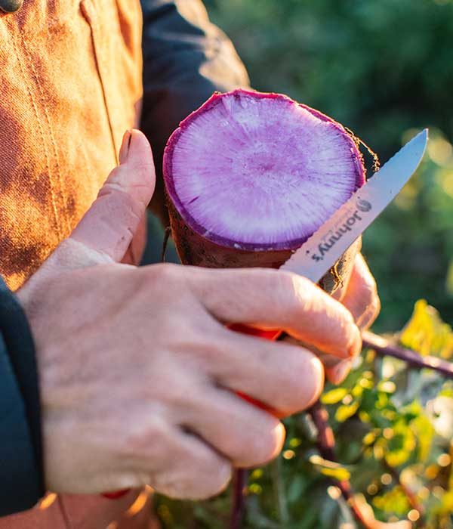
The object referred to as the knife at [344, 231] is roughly 19.8 cm long.
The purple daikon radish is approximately 8.6 cm in width.
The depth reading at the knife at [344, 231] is 37.7 cm.
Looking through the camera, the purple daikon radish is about 40.3 cm away.
